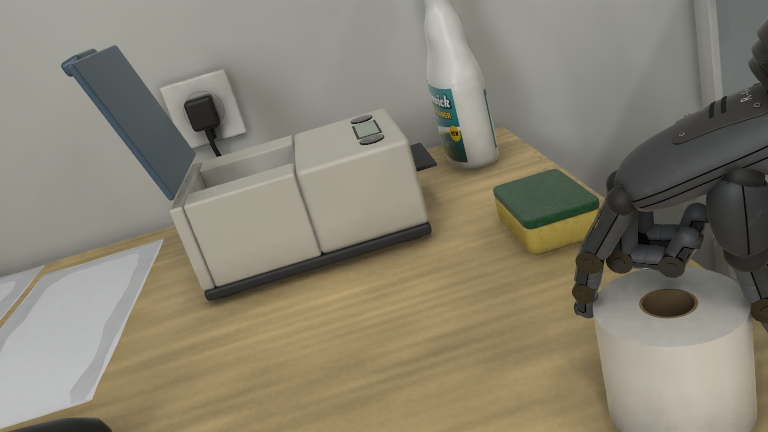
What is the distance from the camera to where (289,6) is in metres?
0.811

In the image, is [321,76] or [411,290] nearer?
[411,290]

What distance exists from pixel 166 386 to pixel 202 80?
436 millimetres

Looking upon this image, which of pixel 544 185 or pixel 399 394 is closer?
pixel 399 394

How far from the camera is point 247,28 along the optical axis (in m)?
0.813

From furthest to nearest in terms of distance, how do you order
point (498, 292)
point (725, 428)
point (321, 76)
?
point (321, 76) > point (498, 292) > point (725, 428)

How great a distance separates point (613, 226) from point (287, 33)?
607 mm

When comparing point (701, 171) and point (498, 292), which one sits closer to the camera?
point (701, 171)

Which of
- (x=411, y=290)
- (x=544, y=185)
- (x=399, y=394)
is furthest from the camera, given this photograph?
(x=544, y=185)

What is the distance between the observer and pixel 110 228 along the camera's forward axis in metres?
0.875

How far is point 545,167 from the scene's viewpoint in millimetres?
710

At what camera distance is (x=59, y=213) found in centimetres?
85.8

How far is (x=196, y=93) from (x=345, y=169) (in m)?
0.329

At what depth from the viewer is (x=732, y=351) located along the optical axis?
299mm

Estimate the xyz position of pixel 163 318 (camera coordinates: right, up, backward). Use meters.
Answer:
(-0.206, -0.096, -0.616)

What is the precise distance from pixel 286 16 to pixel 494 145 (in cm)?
30.3

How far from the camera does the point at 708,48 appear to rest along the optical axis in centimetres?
87.4

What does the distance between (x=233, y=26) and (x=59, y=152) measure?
0.272 metres

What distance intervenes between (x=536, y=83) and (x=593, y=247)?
23.91 inches

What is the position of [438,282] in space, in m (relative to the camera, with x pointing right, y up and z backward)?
(0.045, -0.055, -0.541)

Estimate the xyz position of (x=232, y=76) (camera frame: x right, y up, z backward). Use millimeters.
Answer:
(-191, 175, -830)

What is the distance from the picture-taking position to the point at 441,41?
0.722 m

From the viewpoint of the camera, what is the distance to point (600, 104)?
2.991 feet
